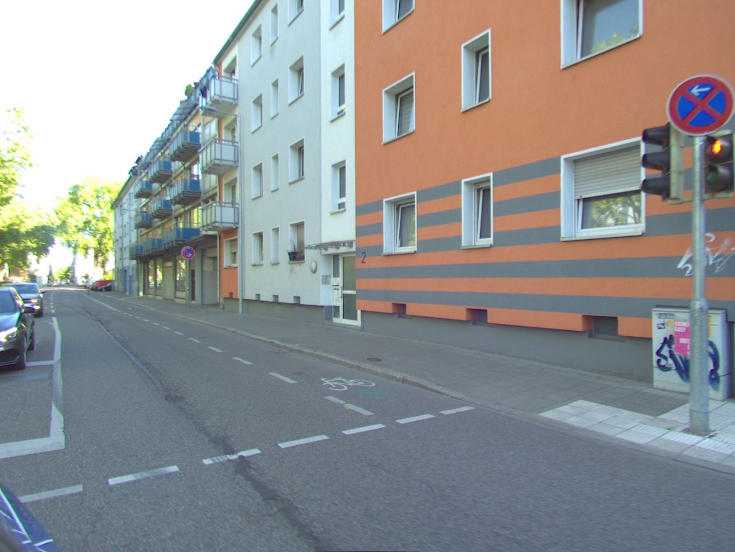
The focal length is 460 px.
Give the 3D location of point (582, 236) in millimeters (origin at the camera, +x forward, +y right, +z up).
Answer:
(7196, 3382, 601)

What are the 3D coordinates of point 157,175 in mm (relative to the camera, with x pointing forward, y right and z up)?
(33369, -15230, 7106)

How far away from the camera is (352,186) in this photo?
511 inches

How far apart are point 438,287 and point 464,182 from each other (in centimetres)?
221

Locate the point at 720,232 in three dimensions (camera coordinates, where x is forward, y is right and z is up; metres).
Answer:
(5.73, 4.43, 0.54)

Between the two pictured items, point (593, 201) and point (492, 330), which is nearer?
point (593, 201)

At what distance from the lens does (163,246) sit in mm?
33352

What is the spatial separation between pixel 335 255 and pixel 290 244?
262 centimetres

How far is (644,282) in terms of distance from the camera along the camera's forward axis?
6464 millimetres

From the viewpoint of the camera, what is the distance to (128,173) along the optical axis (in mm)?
56492

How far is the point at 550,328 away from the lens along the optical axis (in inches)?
309

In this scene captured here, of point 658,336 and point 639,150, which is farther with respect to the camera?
point 639,150

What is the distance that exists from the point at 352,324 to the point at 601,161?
8.29 meters

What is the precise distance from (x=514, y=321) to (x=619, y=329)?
175 centimetres

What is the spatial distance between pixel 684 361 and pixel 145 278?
4514cm

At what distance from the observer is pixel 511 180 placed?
8.36 m

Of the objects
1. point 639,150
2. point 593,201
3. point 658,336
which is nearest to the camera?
point 658,336

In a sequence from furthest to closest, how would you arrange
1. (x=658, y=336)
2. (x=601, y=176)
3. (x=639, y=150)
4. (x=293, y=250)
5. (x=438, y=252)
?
(x=293, y=250)
(x=438, y=252)
(x=601, y=176)
(x=639, y=150)
(x=658, y=336)

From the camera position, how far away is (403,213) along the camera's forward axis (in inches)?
467

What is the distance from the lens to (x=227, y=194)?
22.9 m

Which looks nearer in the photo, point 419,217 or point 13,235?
point 419,217

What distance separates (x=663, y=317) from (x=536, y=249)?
230cm

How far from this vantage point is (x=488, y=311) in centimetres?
929
